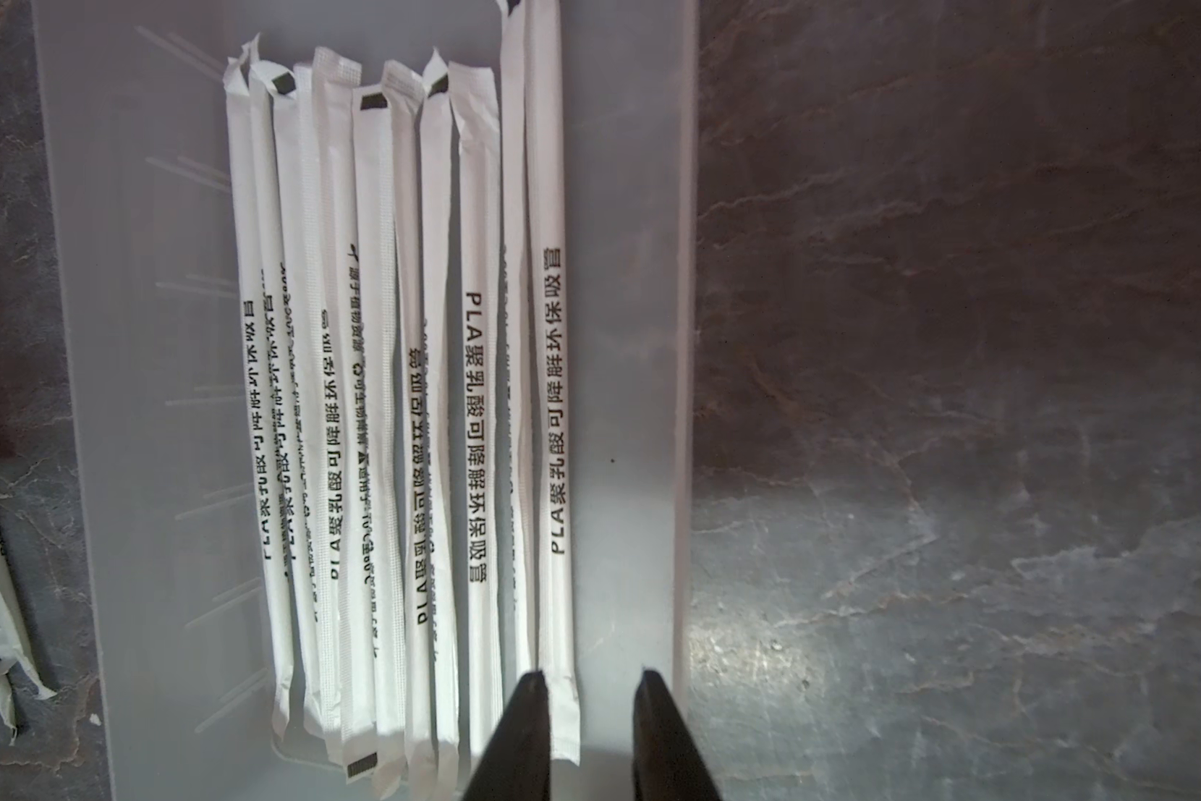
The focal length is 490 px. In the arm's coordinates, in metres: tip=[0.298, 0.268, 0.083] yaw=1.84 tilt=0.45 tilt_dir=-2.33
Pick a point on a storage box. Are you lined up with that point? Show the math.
Storage box: pixel (147, 377)
Spot straight below the gripper: (639, 571)
Error right in the picture ≈ -0.155 m
Error up in the picture ≈ 0.059 m
Picture right, in the arm's axes = (cos(yaw), sin(yaw)) = (cos(1.84), sin(1.84)) = (-0.266, 0.964)
Picture up, in the arm's axes = (-sin(yaw), cos(yaw)) = (-0.964, -0.266)
Move = error right × picture right + error up × picture up = -0.155 × (-0.266, 0.964) + 0.059 × (-0.964, -0.266) = (-0.016, -0.165) m
New position = tip + move = (0.298, 0.268) + (-0.016, -0.165) = (0.282, 0.103) m
Distance to move = √((-0.016)² + (-0.165)²) = 0.166 m
Lined up (within 0.02 m)? 0.166 ≥ 0.02, so no
